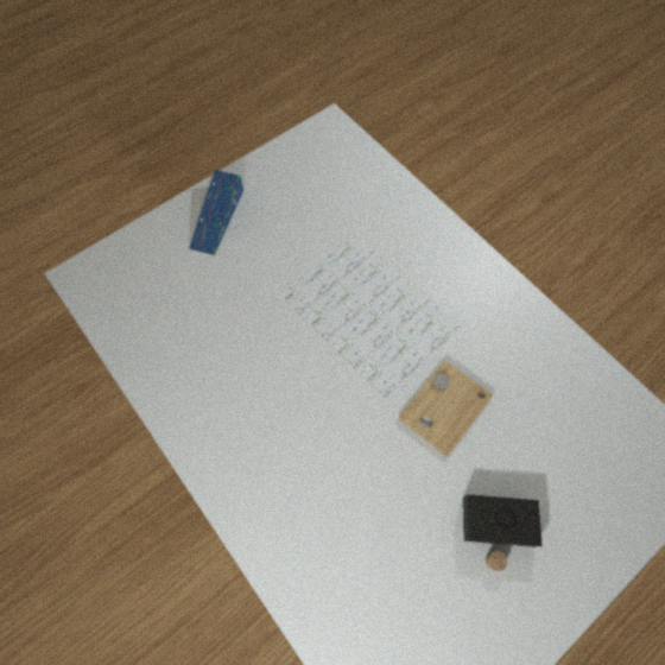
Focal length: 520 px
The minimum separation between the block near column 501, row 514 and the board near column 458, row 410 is 69 millimeters.
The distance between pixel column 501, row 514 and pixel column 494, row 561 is 71 millimeters.
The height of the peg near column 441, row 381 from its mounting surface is 7 millimeters.
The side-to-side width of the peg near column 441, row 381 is 28 millimeters.
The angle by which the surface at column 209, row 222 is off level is 15°.
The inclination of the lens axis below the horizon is 66°.
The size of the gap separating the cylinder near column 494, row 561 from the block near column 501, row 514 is 11 millimeters.
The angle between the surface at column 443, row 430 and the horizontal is 0°.
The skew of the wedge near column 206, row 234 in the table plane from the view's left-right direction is 74°.
